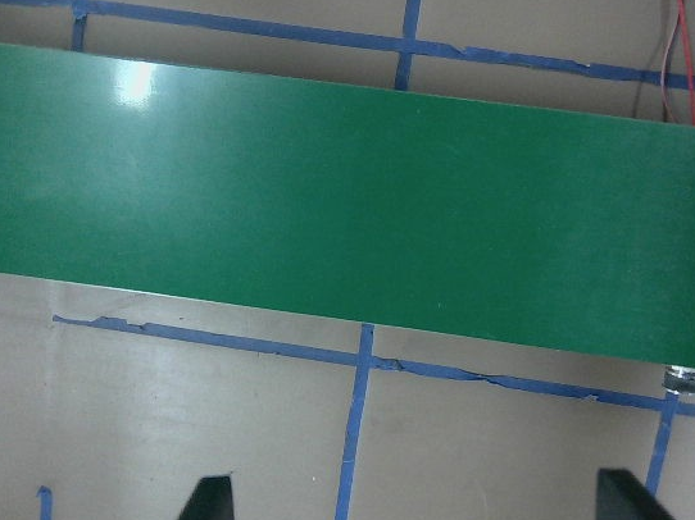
- the point at (394, 135) depth: 14.5 inches.
- the point at (531, 214) camera range: 14.4 inches.
- distance from the point at (480, 308) to the point at (602, 343): 3.2 inches.
